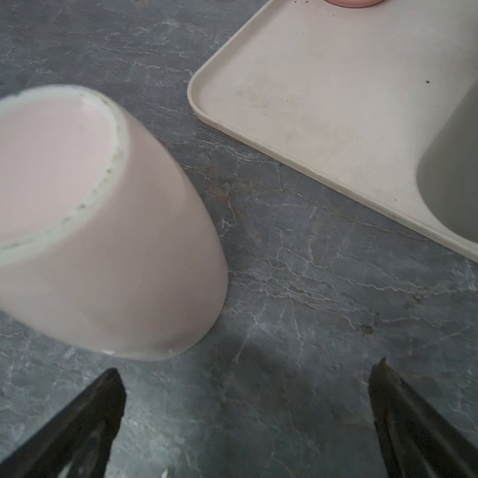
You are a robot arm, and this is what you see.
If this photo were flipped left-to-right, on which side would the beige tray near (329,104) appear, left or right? left
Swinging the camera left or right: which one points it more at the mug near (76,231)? left
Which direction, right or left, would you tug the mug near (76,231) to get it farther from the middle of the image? left
